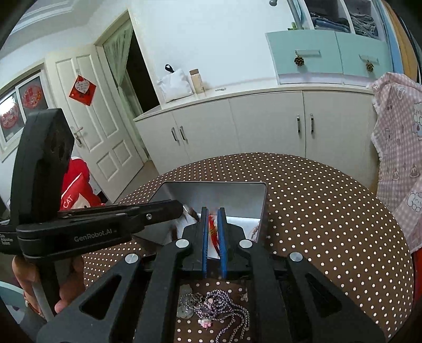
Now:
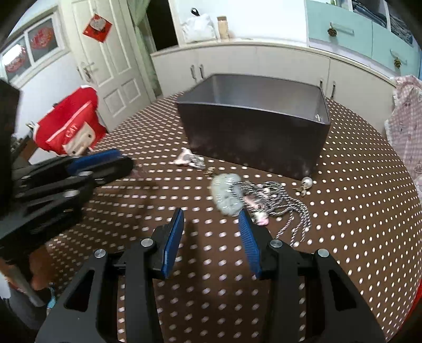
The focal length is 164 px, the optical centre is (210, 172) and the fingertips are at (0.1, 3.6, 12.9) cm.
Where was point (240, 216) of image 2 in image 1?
[191, 319]
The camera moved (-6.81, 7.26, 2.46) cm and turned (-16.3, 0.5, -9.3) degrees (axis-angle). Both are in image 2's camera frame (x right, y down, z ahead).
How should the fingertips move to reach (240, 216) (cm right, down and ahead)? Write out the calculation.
Match in image 1: (191, 319)
Lens distortion: too large to triangulate
Depth: about 11.2 cm
Right of the camera = (x - centre x) * depth / focal length = (240 - 210) * 11.2 / 164 = 2.0 cm
Down from the camera = (y - centre y) * depth / focal length = (216 - 172) * 11.2 / 164 = 3.0 cm
From the fingertips = (right, down, depth) - fingertips = (2.0, 3.0, 11.2) - (0.1, 3.6, 12.9) = (1.9, -0.6, -1.7) cm
Between the fingers? maybe
